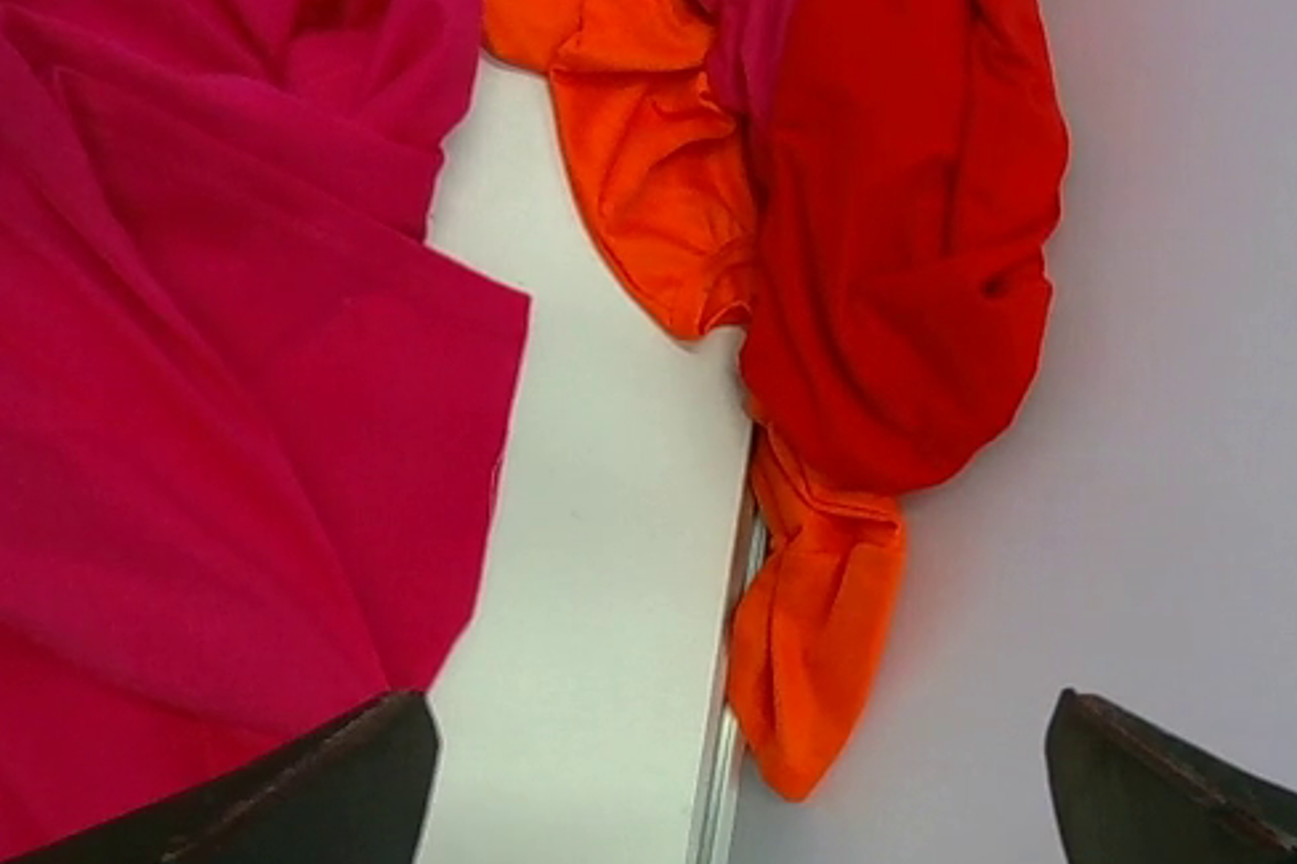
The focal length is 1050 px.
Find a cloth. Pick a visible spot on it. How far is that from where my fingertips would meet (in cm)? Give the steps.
Where the fingertips would meet: pixel (732, 711), depth ~ 14.9 cm
Cloth: pixel (915, 150), depth ~ 43.7 cm
Forward = object depth - fingertip depth = 43.7 - 14.9 = 28.8 cm
Right of the fingertips ~ 7.7 cm
Down from the fingertips ~ -19.4 cm
Total distance = sqrt(forward**2 + right**2 + down**2) = sqrt(28.8**2 + 7.7**2 + (-19.4)**2) = 35.6 cm
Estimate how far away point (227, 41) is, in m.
0.372
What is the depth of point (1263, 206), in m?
0.409
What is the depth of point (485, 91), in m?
0.444
